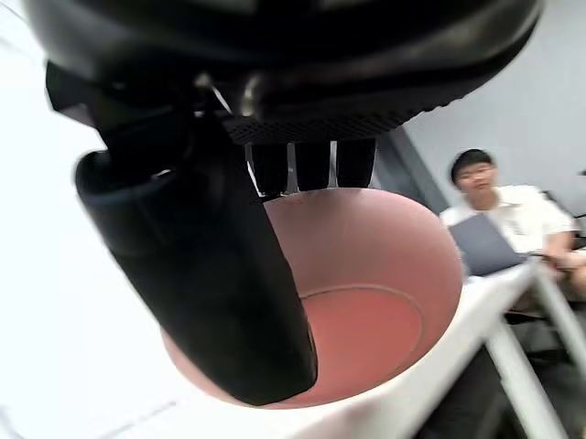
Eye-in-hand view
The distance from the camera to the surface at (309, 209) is 4.2 in.
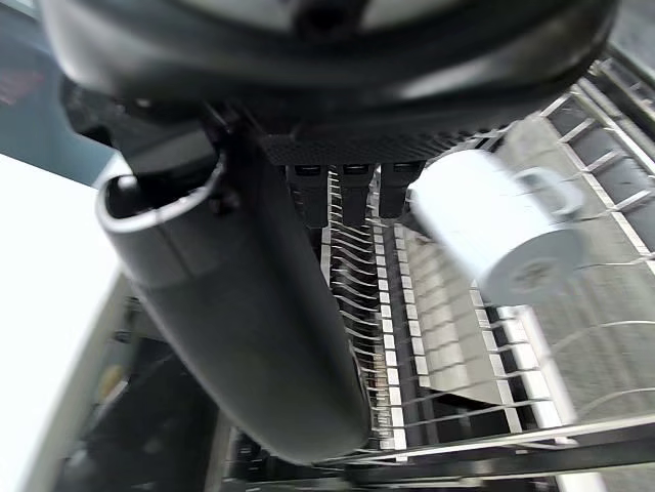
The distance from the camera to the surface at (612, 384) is 19.5 in.
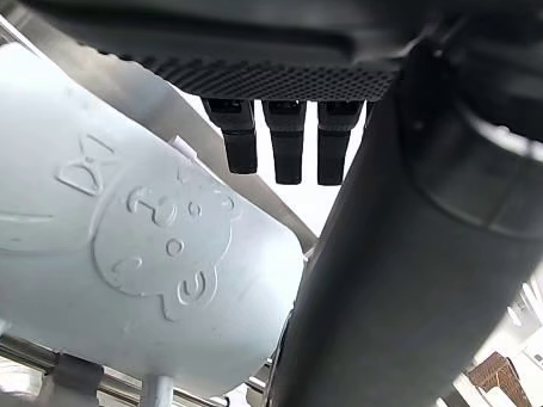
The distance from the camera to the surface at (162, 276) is 4.5 in.
